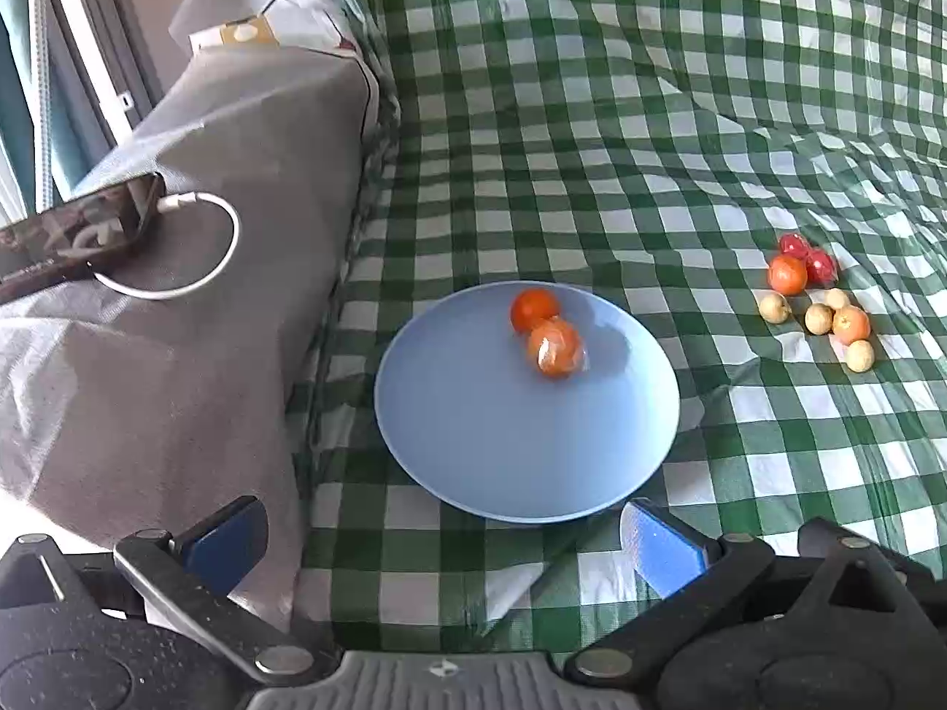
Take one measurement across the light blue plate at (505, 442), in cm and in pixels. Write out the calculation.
True size ≈ 19.3 cm
Edge pixels: (375, 390), (678, 414)
Size in the image = sqrt((678 - 375)^2 + (414 - 390)^2) = 304 px
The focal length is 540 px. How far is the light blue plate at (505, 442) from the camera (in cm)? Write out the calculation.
Distance from the camera = focal length * true size / size in the image = 540 * 19.3 / 304 = 34.3 cm
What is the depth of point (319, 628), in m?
0.272
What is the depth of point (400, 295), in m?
0.438
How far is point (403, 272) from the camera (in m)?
0.458
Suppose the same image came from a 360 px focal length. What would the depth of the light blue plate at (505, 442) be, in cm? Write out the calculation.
Distance from the camera = focal length * true size / size in the image = 360 * 19.3 / 304 = 22.9 cm
